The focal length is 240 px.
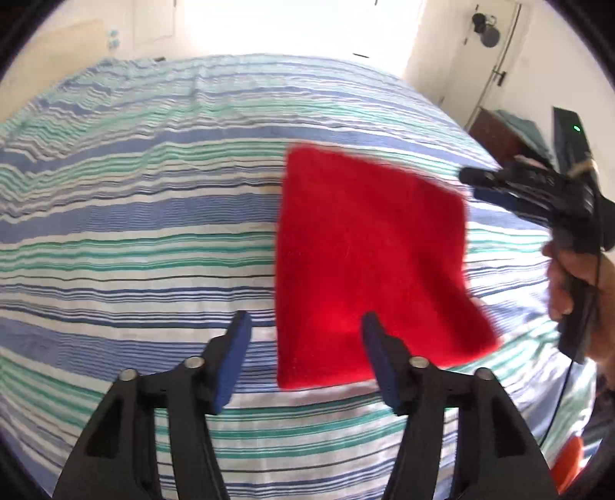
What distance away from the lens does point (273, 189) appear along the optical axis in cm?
36.6

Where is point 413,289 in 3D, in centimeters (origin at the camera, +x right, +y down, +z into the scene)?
(12.4, 4.1, 25.0)

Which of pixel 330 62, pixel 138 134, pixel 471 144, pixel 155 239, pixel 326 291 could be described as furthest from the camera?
pixel 330 62

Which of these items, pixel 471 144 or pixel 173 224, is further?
pixel 471 144

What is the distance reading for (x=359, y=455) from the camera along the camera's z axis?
172mm

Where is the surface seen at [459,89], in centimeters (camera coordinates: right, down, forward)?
(187.8, -199.8, 188.5)

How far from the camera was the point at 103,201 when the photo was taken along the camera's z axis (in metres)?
0.31

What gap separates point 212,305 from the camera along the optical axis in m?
0.25

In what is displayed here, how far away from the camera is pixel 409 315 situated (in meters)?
0.23

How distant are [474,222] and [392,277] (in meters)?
0.31

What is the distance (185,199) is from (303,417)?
33.9cm

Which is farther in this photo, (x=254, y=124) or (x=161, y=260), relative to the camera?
(x=254, y=124)

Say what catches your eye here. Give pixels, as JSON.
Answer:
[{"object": "red cloth", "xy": [369, 261]}]

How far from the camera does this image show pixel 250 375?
213 millimetres

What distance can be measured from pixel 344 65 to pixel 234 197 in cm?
115.3

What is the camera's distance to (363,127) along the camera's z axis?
53.7 cm

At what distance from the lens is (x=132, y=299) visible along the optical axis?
0.23m

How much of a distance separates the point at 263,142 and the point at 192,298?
0.34 metres
